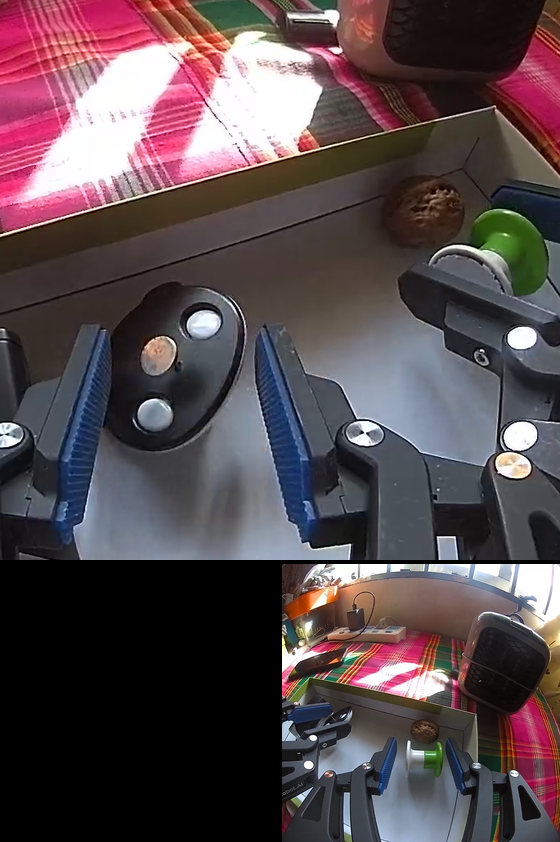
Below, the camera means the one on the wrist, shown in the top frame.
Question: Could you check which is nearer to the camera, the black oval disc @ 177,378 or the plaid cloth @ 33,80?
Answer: The black oval disc.

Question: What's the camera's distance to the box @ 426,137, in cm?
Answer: 17.3 cm.

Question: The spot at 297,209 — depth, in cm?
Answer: 16.7 cm.

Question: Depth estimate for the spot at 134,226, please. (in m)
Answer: 0.134 m.

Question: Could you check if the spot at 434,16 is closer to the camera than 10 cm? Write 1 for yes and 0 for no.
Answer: 0

